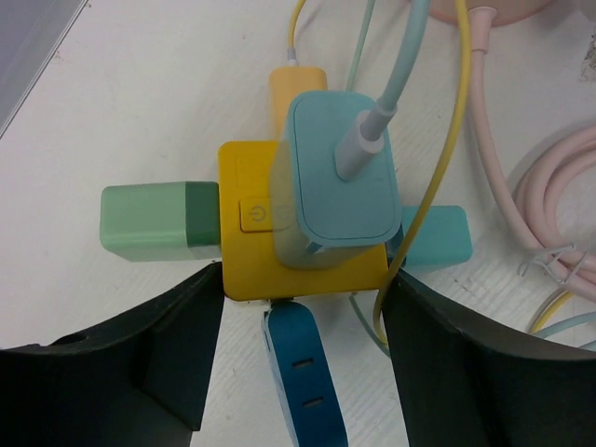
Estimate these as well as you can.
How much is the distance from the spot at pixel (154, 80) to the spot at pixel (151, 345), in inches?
7.5
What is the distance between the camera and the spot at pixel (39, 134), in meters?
0.234
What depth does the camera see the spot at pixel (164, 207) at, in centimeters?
14.0
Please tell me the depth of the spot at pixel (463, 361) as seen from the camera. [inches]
2.9
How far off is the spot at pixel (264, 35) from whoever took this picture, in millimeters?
207
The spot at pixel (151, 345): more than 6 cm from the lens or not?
Yes
